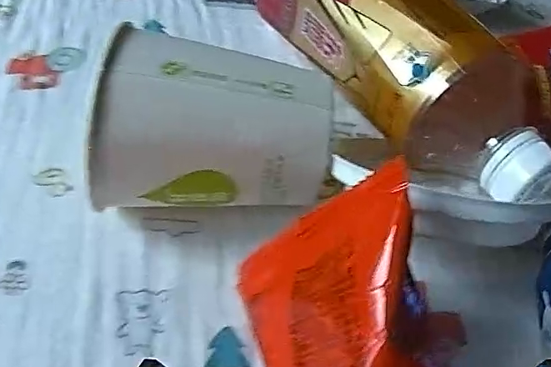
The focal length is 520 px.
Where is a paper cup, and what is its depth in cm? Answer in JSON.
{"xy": [198, 131], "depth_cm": 16.2}
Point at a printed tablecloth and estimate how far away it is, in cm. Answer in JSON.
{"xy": [31, 274], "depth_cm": 17.1}
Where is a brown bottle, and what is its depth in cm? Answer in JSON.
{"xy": [415, 64], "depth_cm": 18.6}
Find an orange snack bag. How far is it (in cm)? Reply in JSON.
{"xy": [357, 348], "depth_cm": 13.0}
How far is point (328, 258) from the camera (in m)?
0.15
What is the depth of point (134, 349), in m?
0.17
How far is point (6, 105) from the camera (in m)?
0.21
